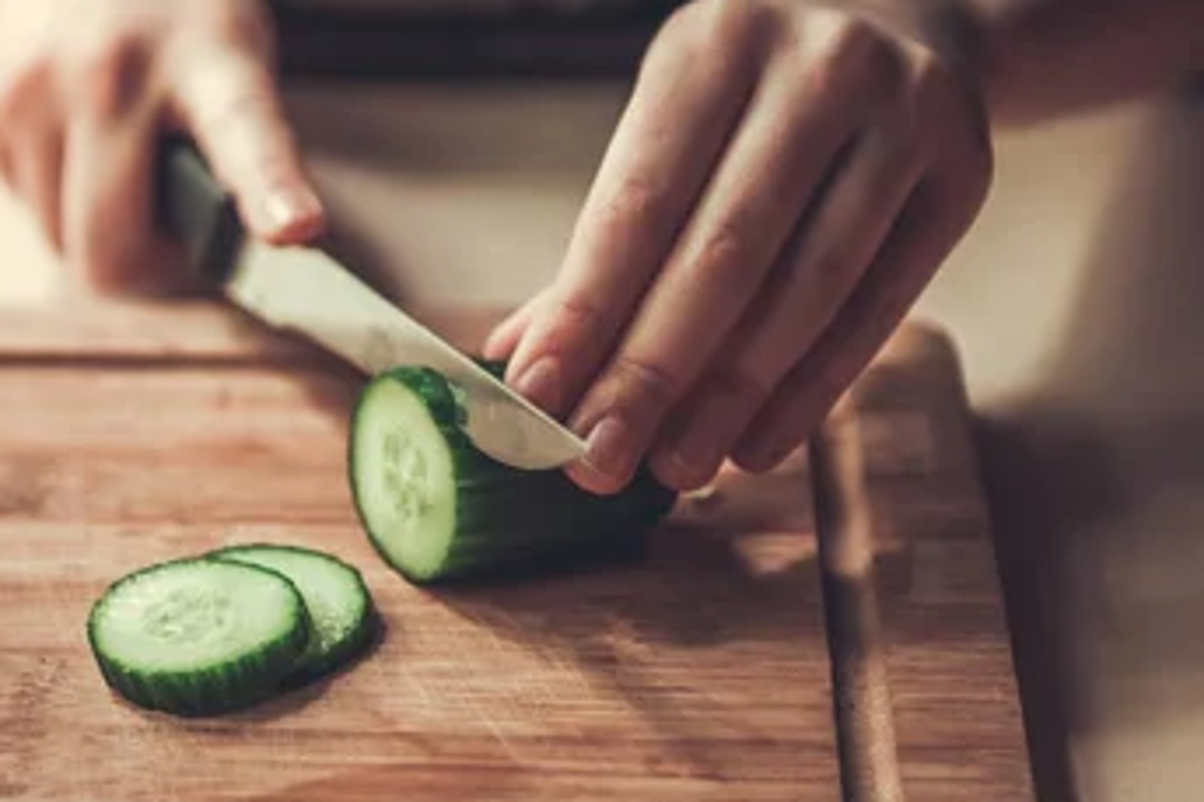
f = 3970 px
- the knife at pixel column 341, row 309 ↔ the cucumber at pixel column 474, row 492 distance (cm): 8.1
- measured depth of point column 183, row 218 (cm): 90.9
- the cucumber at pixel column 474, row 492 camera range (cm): 79.3
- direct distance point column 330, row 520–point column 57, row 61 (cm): 14.8
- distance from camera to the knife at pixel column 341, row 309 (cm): 86.3
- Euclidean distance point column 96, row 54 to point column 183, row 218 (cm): 4.4
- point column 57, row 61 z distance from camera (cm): 92.9
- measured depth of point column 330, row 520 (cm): 83.8
